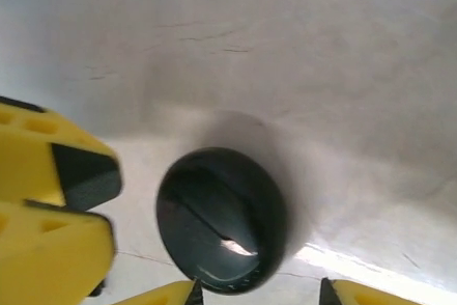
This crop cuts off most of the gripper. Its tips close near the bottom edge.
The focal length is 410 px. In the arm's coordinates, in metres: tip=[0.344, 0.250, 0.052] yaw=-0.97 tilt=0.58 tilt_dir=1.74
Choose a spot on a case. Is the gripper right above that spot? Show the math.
Case: at (223, 219)
Going straight down, the gripper lands at: (328, 233)
Gap right in the picture ≈ -0.024 m
Gap up in the picture ≈ 0.007 m
Picture right, in the arm's axes = (cos(yaw), sin(yaw)) = (cos(-0.97), sin(-0.97)) = (0.565, -0.825)
Picture up, in the arm's axes = (-sin(yaw), cos(yaw)) = (0.825, 0.565)
Move = gap right × picture right + gap up × picture up = -0.024 × (0.565, -0.825) + 0.007 × (0.825, 0.565) = (-0.008, 0.024) m
New position = tip + move = (0.344, 0.250) + (-0.008, 0.024) = (0.336, 0.274) m
Length of the move = √((-0.008)² + 0.024²) = 0.025 m
Lined up (within 0.02 m)? 0.025 ≥ 0.02, so no
